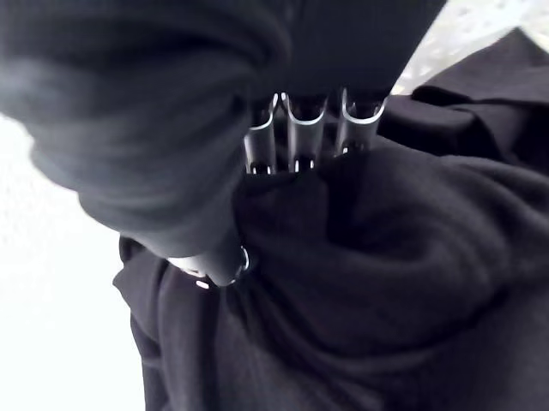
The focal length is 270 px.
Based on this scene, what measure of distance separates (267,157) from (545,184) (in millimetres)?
126

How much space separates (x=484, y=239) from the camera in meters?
0.115

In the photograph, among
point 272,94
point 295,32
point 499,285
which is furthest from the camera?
point 499,285

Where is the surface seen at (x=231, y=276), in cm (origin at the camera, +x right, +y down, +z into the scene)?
(-1.2, 2.3, 11.0)

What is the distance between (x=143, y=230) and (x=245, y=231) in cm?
4.5

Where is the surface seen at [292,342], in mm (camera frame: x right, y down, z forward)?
(13, 54, 117)

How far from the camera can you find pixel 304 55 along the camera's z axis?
0.233ft

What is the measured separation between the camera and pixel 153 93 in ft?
0.161

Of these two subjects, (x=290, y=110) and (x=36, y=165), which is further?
(x=290, y=110)

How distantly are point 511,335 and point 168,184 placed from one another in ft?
0.466

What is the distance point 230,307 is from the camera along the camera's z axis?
12.6 cm

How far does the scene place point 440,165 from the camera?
122 mm

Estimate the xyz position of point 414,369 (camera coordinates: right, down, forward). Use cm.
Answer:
(6.5, 6.5, 11.6)

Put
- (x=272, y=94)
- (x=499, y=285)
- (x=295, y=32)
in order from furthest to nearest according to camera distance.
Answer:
(x=499, y=285)
(x=272, y=94)
(x=295, y=32)

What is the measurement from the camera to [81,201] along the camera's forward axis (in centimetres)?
7.5

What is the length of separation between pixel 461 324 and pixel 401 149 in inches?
3.10

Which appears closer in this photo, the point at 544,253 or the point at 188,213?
the point at 188,213

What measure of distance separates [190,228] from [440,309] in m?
0.104

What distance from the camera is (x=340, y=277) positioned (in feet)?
0.368

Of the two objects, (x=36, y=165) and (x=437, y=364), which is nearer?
(x=36, y=165)

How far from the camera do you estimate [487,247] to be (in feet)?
0.378

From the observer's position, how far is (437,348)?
0.384 feet

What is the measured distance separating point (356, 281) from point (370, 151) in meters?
0.056
